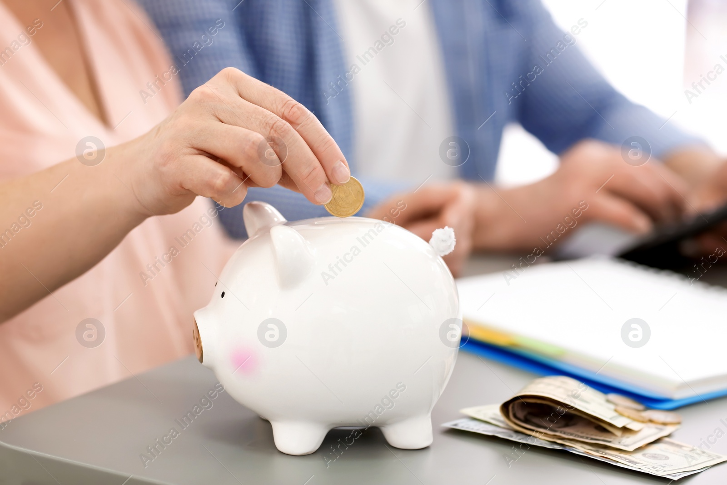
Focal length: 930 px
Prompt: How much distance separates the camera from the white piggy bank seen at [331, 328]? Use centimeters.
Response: 50.9 cm.

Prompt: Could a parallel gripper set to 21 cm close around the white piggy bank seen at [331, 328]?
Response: yes

